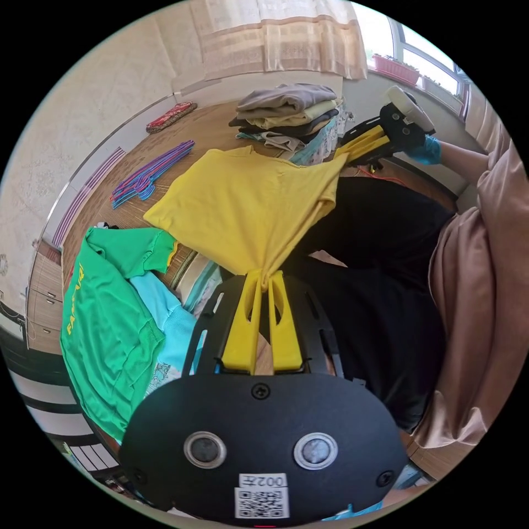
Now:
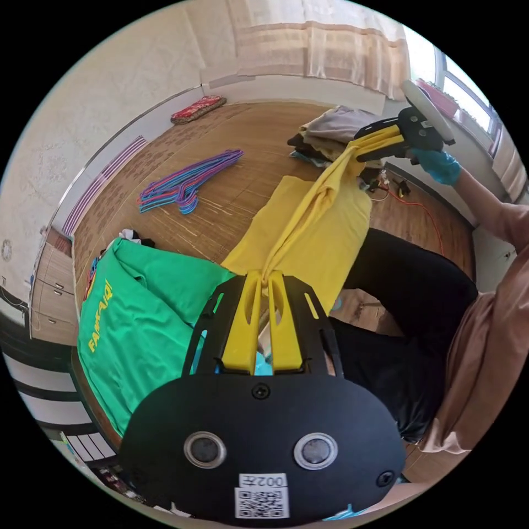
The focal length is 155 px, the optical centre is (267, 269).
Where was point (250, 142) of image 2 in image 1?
[207, 135]
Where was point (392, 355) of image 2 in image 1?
[334, 293]
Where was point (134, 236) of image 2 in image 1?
[104, 225]
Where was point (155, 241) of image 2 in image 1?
[119, 226]
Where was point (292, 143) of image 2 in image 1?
[233, 124]
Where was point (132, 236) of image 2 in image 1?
[103, 226]
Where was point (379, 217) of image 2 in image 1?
hidden
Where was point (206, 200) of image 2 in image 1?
[161, 185]
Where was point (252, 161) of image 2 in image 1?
[204, 148]
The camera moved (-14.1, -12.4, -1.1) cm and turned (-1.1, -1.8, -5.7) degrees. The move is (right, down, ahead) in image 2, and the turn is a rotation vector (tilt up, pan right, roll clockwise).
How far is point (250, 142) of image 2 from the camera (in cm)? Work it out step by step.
Match in image 1: (207, 135)
Lens distortion: too large to triangulate
Depth ≈ 58.9 cm
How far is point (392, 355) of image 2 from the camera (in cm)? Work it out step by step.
Match in image 1: (334, 293)
Lens distortion: too large to triangulate
Depth ≈ 21.1 cm
